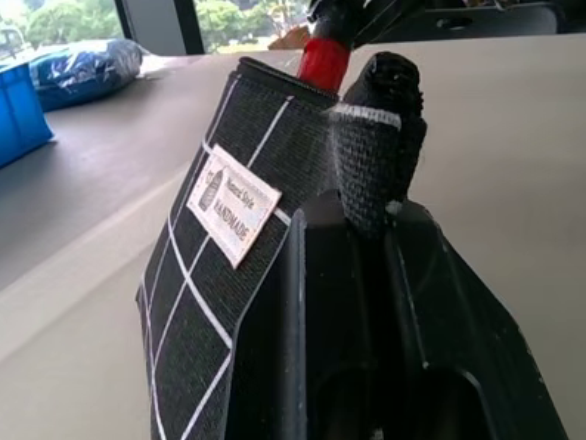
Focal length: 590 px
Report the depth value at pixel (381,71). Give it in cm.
8.0 cm

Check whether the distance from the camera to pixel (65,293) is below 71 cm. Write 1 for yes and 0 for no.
1

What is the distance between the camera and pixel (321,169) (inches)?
5.6 in

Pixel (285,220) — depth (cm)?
15.1 cm

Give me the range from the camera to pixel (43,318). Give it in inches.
11.5 in

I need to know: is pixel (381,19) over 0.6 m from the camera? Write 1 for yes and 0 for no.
0

